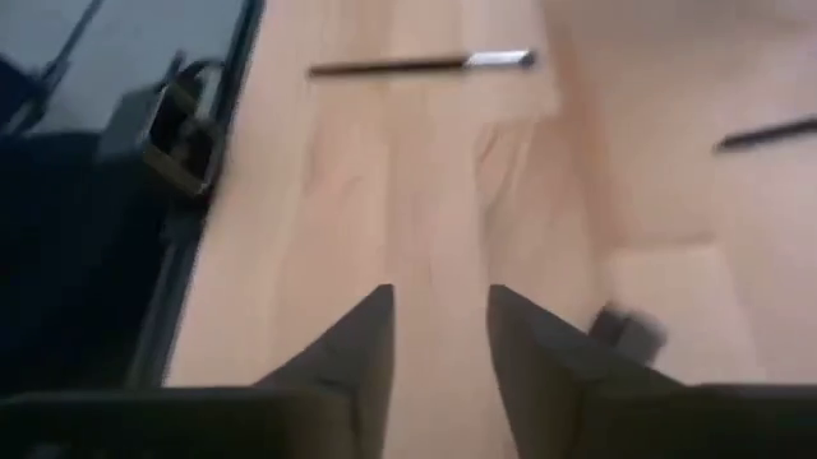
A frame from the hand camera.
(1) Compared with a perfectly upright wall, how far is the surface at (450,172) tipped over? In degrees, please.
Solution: 90°
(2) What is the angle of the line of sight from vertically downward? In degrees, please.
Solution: 30°
